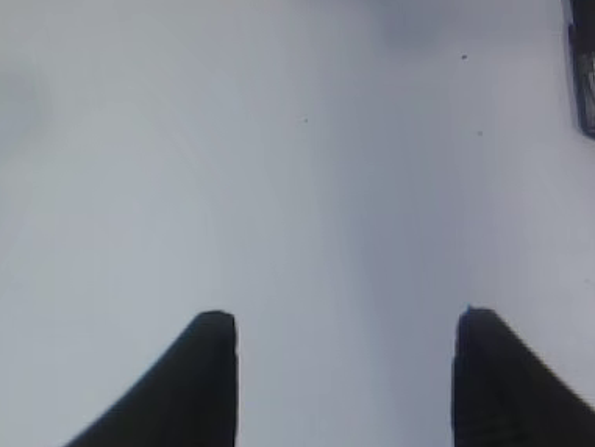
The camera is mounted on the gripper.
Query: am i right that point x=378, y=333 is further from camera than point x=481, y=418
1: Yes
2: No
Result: 1
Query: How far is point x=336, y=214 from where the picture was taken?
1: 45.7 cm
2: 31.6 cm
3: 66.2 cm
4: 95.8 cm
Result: 2
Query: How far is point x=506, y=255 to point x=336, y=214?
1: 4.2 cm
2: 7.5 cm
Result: 2
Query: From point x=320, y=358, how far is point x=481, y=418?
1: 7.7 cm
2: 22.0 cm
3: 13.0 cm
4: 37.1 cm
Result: 2
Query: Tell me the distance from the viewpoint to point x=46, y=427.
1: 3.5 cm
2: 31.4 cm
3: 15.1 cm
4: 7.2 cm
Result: 2
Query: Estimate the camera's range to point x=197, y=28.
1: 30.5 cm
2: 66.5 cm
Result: 1
